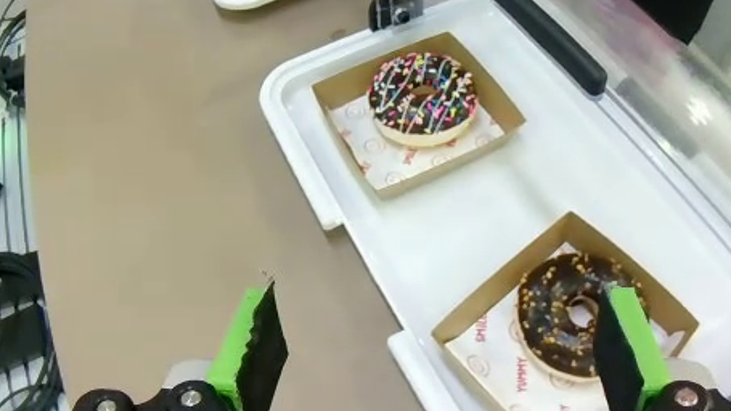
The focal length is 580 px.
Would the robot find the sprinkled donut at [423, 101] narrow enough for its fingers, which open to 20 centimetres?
Yes.

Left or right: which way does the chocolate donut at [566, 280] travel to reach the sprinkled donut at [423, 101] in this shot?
left

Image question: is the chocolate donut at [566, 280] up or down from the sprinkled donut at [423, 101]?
down

